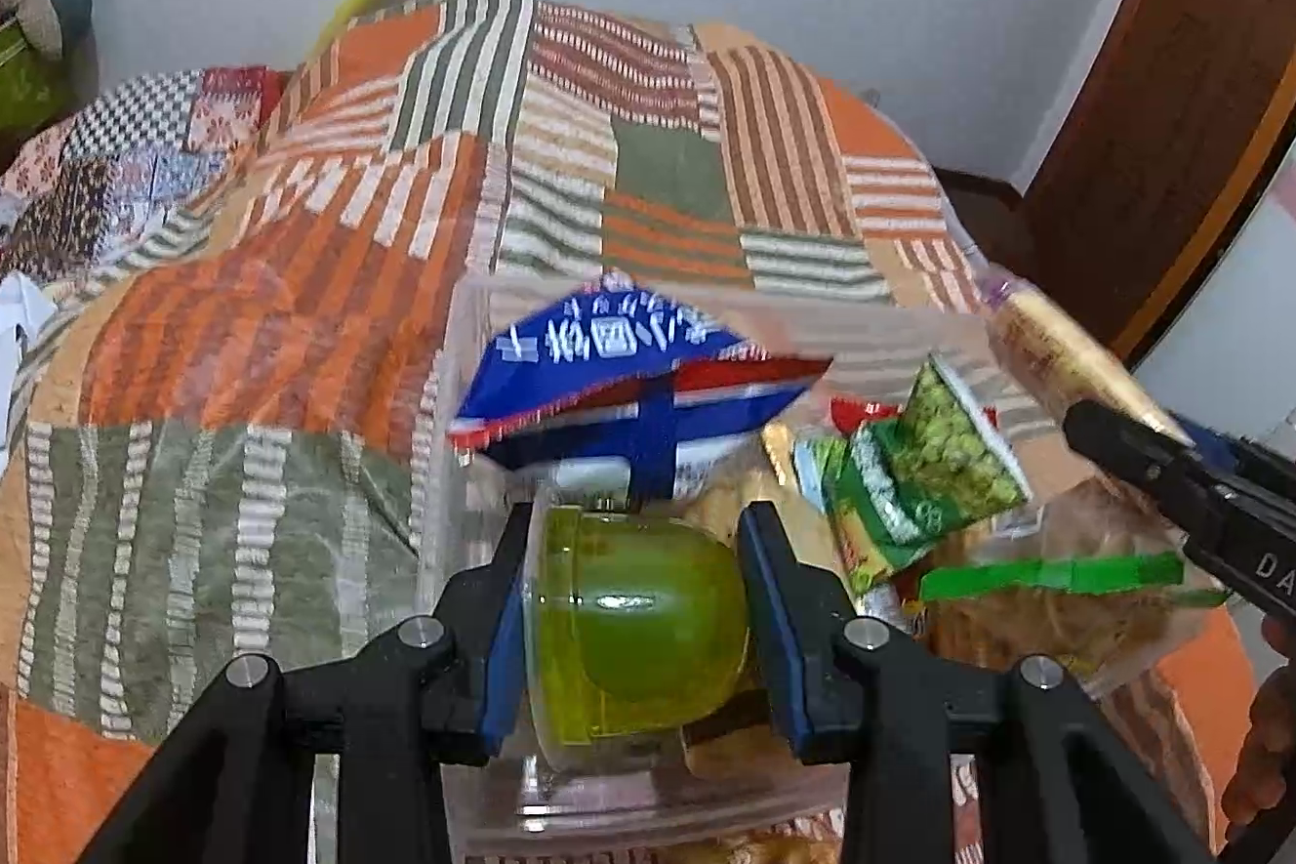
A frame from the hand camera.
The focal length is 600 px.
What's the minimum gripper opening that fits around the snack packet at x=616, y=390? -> 62 millimetres
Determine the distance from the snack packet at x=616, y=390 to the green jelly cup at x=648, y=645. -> 53 millimetres
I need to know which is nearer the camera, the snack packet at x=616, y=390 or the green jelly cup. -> the green jelly cup
